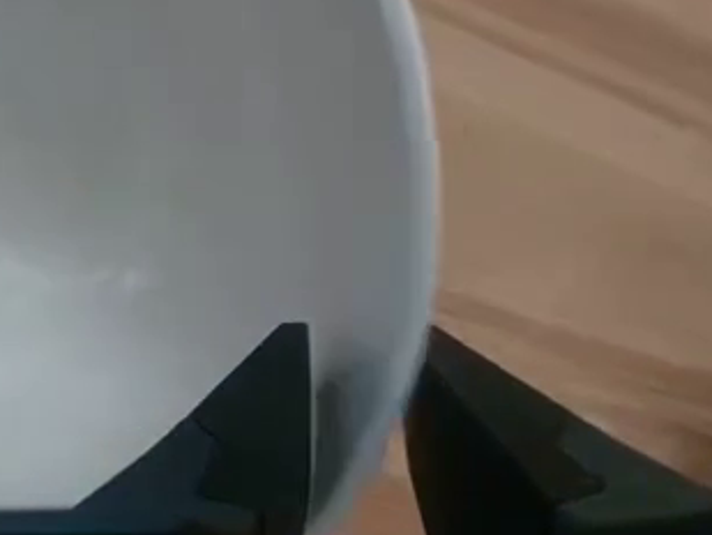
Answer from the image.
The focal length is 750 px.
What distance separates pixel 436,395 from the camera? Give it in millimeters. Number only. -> 88
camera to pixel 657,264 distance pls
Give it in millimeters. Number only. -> 173
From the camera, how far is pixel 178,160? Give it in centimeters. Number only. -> 14.2
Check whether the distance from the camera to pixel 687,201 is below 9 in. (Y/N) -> Y
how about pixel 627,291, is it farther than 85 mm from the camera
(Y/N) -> Y
